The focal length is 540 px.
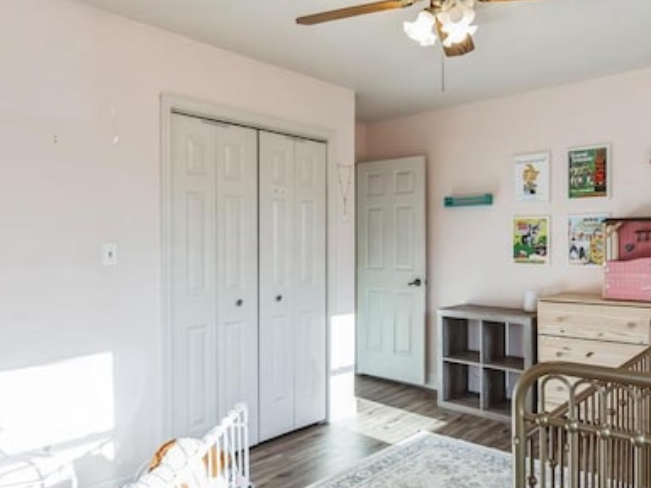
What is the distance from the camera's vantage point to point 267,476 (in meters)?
2.98

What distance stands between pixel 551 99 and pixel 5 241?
355 cm

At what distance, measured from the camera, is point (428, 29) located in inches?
83.3

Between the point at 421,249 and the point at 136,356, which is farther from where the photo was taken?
the point at 421,249

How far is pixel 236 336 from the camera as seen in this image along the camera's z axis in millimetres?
3390

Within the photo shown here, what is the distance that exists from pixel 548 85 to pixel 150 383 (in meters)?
3.34

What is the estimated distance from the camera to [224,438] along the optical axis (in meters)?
1.89

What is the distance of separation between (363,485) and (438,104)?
120 inches

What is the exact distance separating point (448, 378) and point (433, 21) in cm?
292

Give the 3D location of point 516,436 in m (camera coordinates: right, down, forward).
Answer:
(0.43, 0.43, 1.15)

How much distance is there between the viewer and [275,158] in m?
3.60

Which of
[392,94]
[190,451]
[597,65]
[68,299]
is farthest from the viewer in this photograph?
[392,94]

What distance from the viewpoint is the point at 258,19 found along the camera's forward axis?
9.39 feet

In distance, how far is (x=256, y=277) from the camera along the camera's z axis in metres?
3.50

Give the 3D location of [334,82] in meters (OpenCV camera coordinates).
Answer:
(0.08, -1.13, 3.88)

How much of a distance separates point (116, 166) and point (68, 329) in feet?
2.76

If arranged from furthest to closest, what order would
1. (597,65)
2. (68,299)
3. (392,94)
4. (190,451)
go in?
(392,94)
(597,65)
(68,299)
(190,451)

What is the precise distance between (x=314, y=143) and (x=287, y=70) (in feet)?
1.67

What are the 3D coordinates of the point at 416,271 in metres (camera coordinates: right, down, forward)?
(0.80, 0.25, 4.66)

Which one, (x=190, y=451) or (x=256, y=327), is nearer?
(x=190, y=451)

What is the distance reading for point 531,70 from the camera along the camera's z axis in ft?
11.6

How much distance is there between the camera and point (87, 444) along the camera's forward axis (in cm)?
270

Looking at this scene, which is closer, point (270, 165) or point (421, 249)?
point (270, 165)
